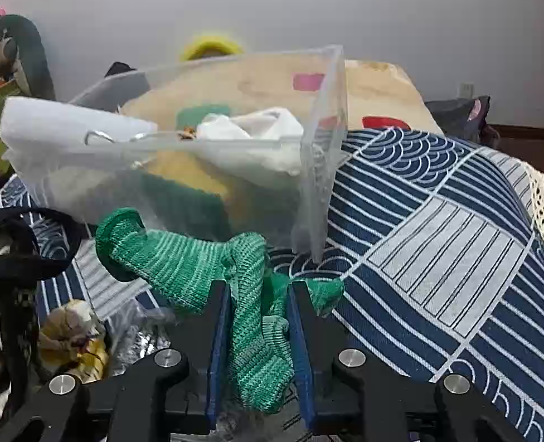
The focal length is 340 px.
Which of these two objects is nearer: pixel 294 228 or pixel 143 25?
pixel 294 228

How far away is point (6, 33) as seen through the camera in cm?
116.3

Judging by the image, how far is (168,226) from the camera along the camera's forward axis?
0.218 meters

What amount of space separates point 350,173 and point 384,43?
4.798 feet

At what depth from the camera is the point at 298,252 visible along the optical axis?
197 mm

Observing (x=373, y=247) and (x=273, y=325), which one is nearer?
(x=273, y=325)

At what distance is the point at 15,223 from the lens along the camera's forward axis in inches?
5.05

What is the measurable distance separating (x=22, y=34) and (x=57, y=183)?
5.639ft

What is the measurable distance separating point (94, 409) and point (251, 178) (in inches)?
4.99

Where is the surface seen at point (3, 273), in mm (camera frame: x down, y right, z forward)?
(22, -107, 106)

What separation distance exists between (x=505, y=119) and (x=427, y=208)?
193.2cm

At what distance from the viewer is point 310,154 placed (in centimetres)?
14.8

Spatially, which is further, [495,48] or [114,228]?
[495,48]

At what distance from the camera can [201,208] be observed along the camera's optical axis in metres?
0.196

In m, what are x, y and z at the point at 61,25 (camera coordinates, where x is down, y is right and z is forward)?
(-0.989, -1.058, 1.295)

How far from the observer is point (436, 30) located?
1315 mm

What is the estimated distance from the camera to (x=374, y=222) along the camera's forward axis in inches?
8.06
